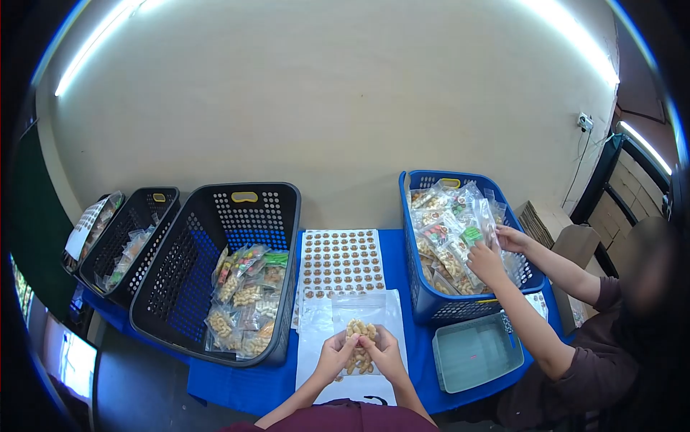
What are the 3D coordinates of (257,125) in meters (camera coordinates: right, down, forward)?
(-0.360, -0.370, 0.757)

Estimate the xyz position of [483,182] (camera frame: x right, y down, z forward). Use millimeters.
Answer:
(567, -153, 799)

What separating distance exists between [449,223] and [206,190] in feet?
2.872

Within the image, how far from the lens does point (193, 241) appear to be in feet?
2.146

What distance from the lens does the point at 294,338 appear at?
63.0cm

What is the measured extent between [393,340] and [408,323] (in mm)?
382

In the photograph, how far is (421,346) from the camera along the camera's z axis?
2.040ft

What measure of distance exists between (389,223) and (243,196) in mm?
643

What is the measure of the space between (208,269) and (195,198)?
284mm

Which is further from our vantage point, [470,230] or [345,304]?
[470,230]

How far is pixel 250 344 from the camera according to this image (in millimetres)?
572

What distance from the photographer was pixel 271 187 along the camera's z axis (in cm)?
69.4

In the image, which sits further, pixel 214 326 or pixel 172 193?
pixel 172 193

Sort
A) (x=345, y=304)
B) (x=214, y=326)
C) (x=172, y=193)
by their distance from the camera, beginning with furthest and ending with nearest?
(x=172, y=193) → (x=214, y=326) → (x=345, y=304)

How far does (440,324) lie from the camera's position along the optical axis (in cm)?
62.6

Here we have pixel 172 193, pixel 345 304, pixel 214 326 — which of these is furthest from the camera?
pixel 172 193

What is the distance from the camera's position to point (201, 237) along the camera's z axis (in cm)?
70.0

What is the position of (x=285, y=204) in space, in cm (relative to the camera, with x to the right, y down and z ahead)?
(-21.7, -5.1, 73.5)

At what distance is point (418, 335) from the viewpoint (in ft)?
2.146

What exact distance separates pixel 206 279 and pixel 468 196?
3.526 feet

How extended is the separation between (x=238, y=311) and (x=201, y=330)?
17.6cm

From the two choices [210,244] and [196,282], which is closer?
[196,282]

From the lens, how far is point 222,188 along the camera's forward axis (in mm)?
681
